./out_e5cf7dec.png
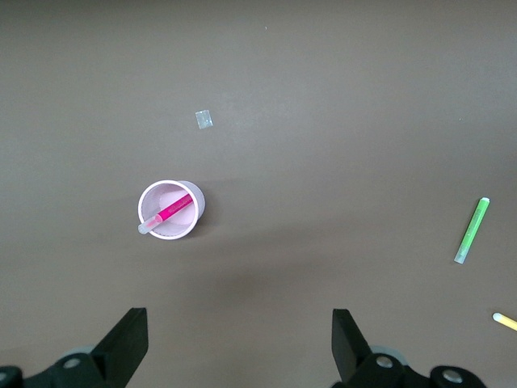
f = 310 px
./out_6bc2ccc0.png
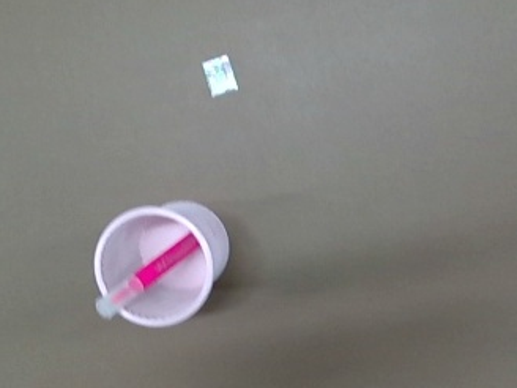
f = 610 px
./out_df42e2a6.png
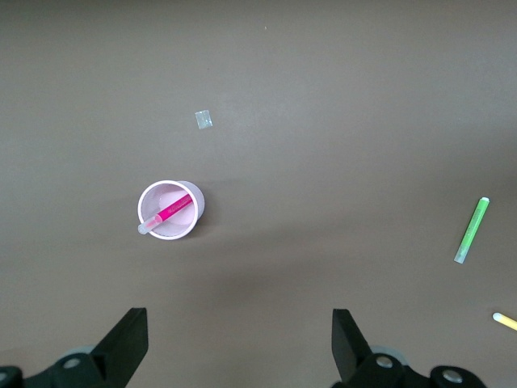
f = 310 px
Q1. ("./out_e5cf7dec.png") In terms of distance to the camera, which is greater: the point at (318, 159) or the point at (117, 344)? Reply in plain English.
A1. The point at (318, 159) is deeper.

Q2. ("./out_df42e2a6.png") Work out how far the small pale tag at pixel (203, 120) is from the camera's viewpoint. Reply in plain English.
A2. Its depth is about 0.546m.

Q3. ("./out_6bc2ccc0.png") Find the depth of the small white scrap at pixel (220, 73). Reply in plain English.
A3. I'd say 0.533m.

